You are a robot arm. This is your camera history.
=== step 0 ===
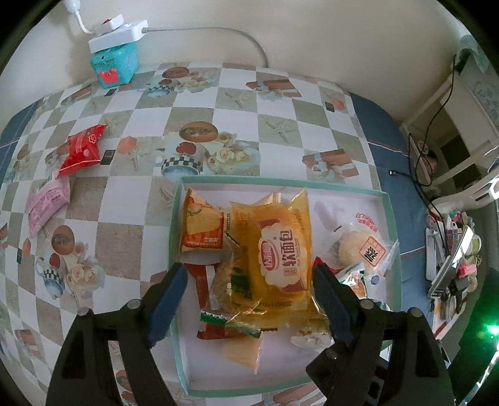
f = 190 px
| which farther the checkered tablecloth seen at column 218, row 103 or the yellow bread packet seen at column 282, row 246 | the checkered tablecloth |
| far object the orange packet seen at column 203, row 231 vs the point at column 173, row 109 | the point at column 173, row 109 |
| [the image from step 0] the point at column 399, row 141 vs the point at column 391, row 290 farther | the point at column 399, row 141 |
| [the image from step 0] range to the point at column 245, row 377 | 0.16 m |
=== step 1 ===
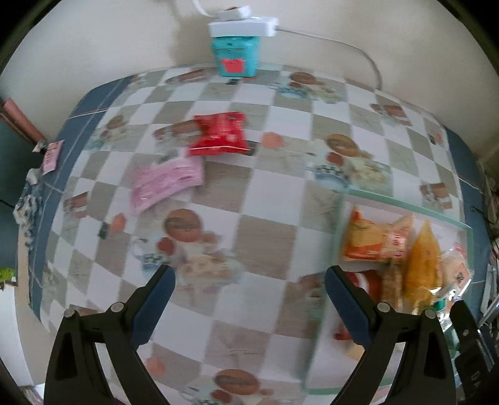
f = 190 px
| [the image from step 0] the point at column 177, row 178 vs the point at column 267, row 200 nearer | the point at column 267, row 200 |
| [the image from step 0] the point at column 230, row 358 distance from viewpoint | 0.14 m |
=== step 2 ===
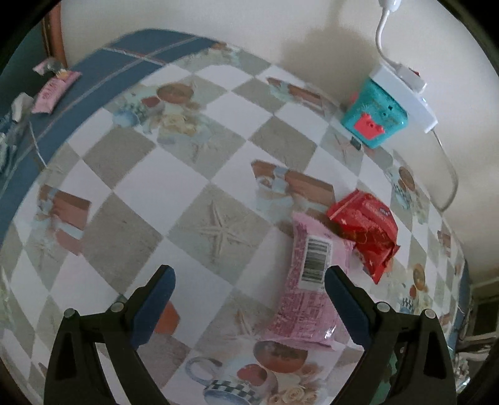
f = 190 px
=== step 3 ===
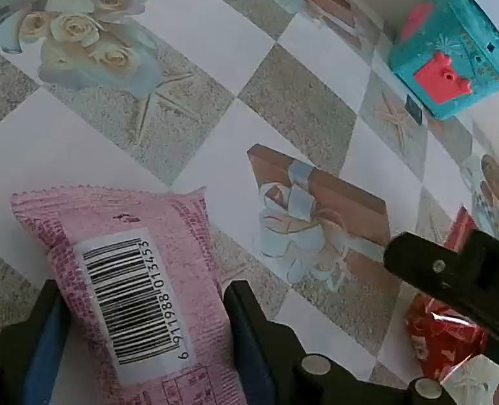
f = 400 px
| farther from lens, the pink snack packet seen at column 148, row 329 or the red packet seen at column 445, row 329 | the red packet |
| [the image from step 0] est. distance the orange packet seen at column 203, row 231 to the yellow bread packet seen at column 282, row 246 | 0.07 m |
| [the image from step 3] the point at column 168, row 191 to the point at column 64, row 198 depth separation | 0.04 m |
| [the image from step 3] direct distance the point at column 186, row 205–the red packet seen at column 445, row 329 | 0.15 m |
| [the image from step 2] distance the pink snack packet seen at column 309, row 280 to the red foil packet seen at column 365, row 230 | 0.07 m |
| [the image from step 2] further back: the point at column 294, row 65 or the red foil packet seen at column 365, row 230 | the point at column 294, row 65 |
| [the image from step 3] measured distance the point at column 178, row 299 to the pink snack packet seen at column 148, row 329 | 0.01 m |
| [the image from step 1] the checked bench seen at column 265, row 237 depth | 0.21 m |
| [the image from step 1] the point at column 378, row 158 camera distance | 0.23 m |
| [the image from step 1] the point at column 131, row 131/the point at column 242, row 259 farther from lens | the point at column 131, row 131 |
